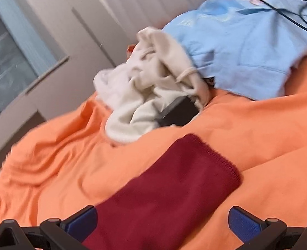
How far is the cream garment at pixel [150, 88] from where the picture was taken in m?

0.402

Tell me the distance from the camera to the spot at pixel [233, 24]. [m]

0.314

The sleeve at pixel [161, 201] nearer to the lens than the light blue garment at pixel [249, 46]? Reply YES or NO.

YES

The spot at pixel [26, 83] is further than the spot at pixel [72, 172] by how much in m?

1.732

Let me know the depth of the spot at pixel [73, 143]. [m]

0.550

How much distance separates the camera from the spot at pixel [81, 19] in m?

1.528

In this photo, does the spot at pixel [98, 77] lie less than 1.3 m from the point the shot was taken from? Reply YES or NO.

YES

